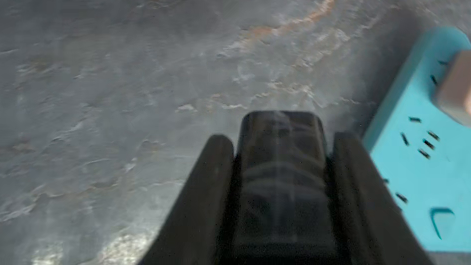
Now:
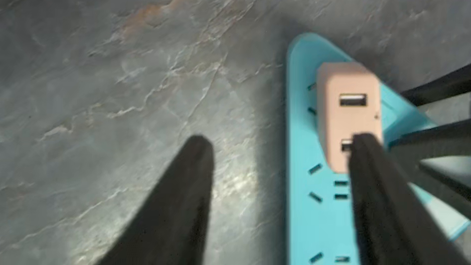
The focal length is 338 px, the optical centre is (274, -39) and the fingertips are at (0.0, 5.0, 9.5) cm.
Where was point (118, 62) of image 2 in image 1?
[236, 66]
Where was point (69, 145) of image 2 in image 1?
[192, 121]
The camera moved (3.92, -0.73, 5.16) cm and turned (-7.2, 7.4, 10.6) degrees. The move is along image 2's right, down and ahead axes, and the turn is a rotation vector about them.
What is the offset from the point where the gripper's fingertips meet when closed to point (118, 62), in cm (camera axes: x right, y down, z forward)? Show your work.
Match in image 1: (236, 66)
Lens distortion: small
With the camera's turn undone = (236, 66) rotated by (7.2, -7.4, -10.6) degrees = (209, 32)
Parallax in x = 209 - 118 = 91 px
Pixels from centre = 209 - 274 = -65 px
Depth = (focal length × move right - pixels from centre × move ahead) / parallax = (338 × 3.92 - (-65) × 5.16) / 91 = (1324.96 - (-335.4)) / 91 = 1660.36 / 91 = 18.2 cm
Right of the camera ≈ -8.4 cm
Down from the camera ≈ 5.1 cm
From the fingertips = (right, down, depth) - fingertips = (-8.4, 5.1, 18.2) - (0.0, 5.0, 9.5) = (-8.4, 0.1, 8.7) cm
Between the fingers? no
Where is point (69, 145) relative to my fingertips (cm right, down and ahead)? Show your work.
Match in image 1: (192, 121)
Lens distortion: small
With the camera's turn undone = (192, 121) rotated by (7.2, -7.4, -10.6) degrees = (177, 92)
Parallax in x = 177 - 69 = 108 px
Pixels from centre = 177 - 274 = -97 px
Depth = (focal length × move right - pixels from centre × move ahead) / parallax = (338 × 3.92 - (-97) × 5.16) / 108 = (1324.96 - (-500.52)) / 108 = 1825.48 / 108 = 16.9 cm
Right of the camera ≈ -10.3 cm
Down from the camera ≈ 8.6 cm
From the fingertips = (right, down, depth) - fingertips = (-10.3, 8.6, 16.9) - (0.0, 5.0, 9.5) = (-10.3, 3.6, 7.4) cm
Between the fingers? no
